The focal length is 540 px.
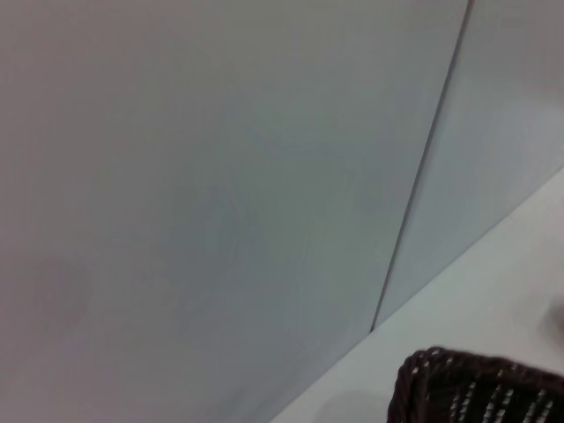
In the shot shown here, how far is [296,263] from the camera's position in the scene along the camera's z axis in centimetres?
29.3

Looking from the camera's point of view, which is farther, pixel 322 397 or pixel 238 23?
pixel 322 397

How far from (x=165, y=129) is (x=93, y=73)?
0.034 m

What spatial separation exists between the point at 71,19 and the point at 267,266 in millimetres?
160

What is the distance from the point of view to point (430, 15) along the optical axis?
0.881 ft

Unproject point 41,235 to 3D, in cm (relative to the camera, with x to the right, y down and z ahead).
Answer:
(-7.2, 0.7, 16.6)

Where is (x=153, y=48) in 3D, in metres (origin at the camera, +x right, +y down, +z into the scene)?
(-0.037, -0.050, 0.163)

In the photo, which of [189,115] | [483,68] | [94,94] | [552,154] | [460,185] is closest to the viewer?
[94,94]

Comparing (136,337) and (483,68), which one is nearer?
(136,337)

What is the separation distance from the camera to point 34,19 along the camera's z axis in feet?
0.440

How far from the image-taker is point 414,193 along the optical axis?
1.200ft

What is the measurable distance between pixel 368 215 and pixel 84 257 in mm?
193

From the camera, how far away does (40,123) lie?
0.148 metres

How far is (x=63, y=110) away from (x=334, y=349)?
30.7 cm

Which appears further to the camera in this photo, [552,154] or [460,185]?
[552,154]

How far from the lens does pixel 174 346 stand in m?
0.246

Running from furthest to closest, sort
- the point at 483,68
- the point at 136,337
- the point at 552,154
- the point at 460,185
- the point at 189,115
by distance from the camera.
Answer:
the point at 552,154 → the point at 460,185 → the point at 483,68 → the point at 136,337 → the point at 189,115

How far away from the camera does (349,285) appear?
365 mm

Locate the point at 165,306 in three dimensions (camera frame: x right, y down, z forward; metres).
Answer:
(-0.047, 0.039, 0.227)

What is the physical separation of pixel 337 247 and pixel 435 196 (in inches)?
4.65

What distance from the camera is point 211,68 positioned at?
0.601 ft

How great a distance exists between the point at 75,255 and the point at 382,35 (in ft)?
0.539

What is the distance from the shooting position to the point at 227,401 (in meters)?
0.313
